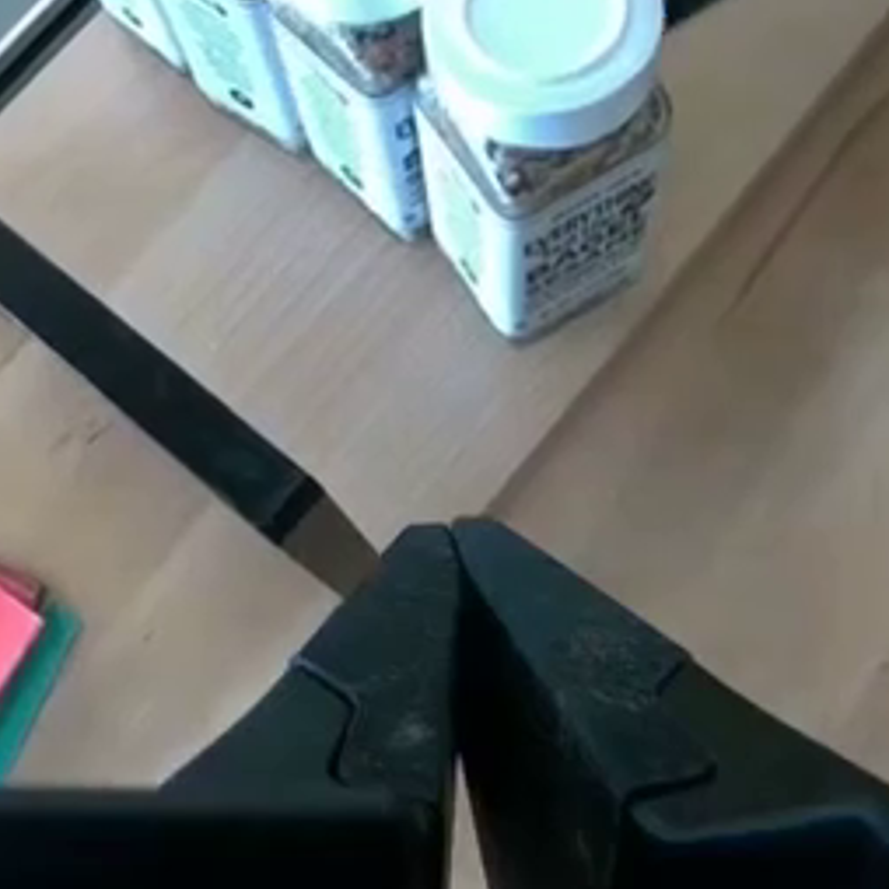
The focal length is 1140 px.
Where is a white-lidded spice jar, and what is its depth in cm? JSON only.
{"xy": [547, 12], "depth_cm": 21.0}
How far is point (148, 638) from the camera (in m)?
0.336
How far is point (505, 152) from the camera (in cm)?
21.5
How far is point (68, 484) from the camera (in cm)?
35.6
